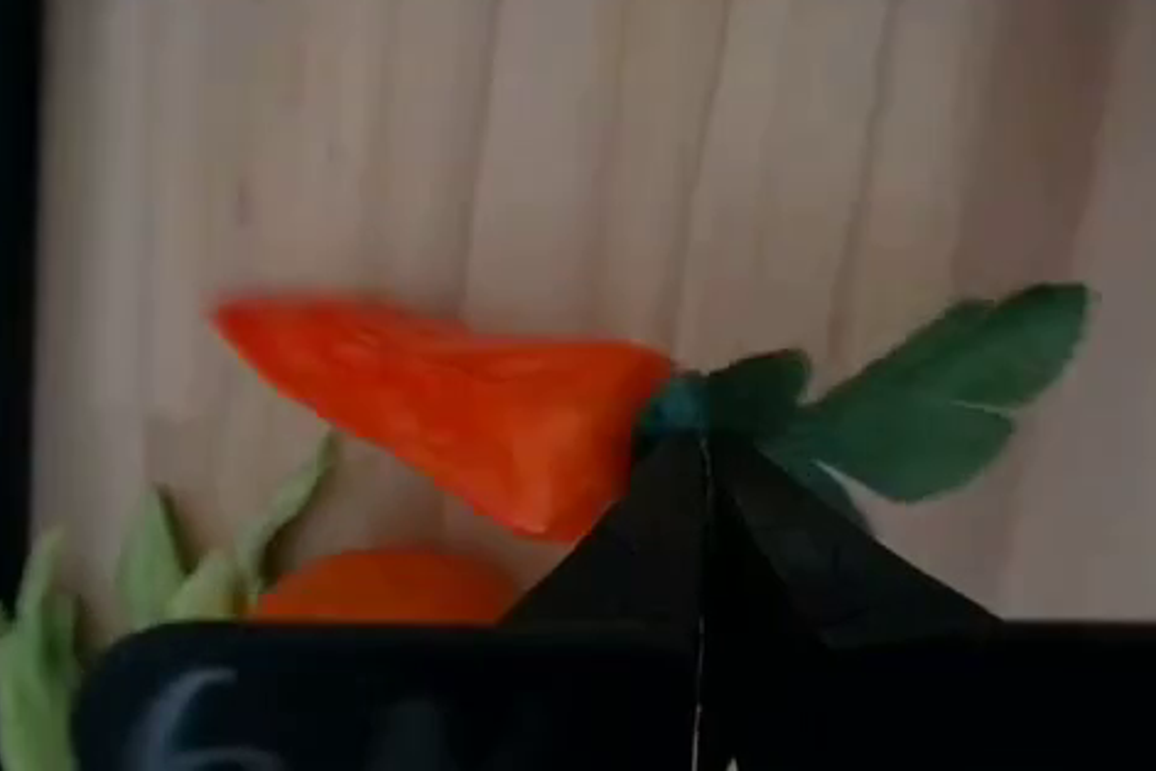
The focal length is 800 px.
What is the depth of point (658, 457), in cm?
9.4
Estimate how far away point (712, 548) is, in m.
0.088
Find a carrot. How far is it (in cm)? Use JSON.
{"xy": [411, 585], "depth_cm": 17.2}
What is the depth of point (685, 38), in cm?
18.5
